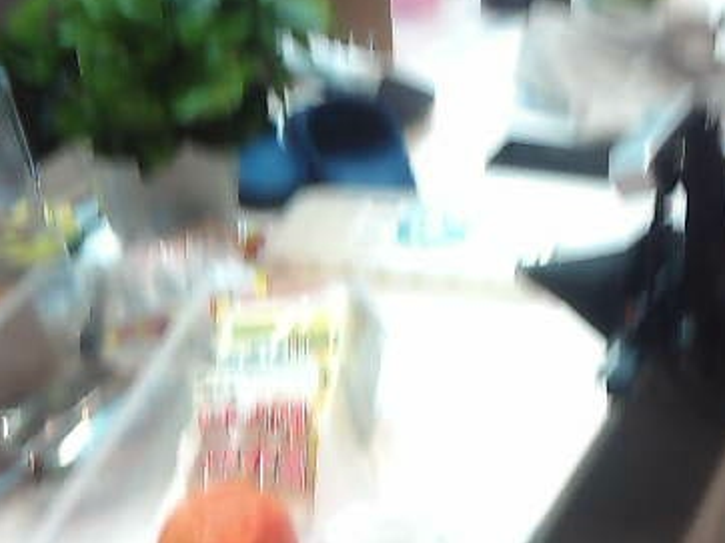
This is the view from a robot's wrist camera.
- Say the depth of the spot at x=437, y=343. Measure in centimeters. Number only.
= 70.1
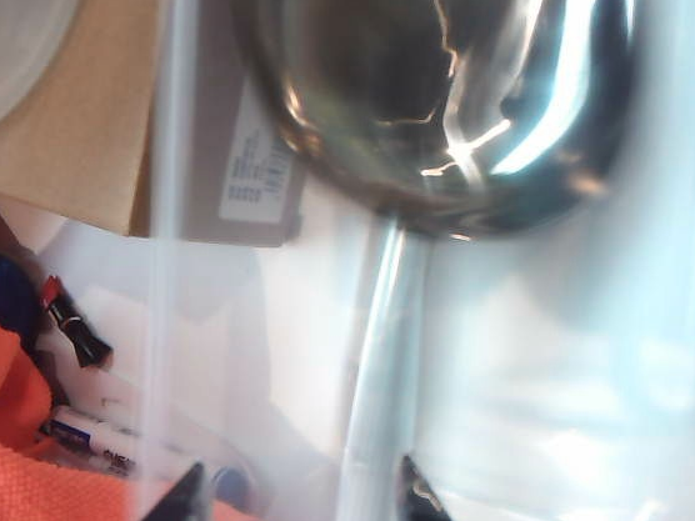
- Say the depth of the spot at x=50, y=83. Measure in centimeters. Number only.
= 16.8
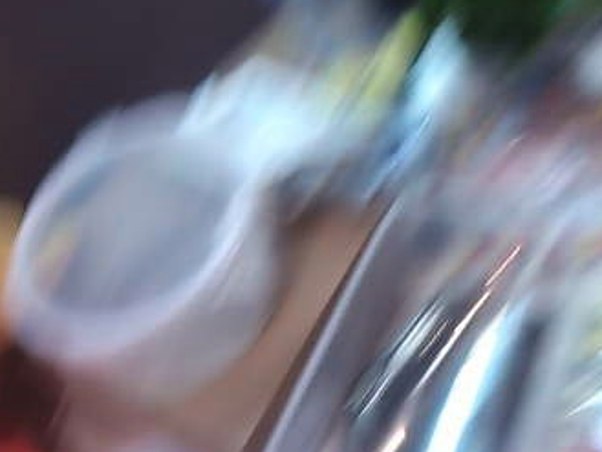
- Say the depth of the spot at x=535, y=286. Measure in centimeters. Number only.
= 53.1
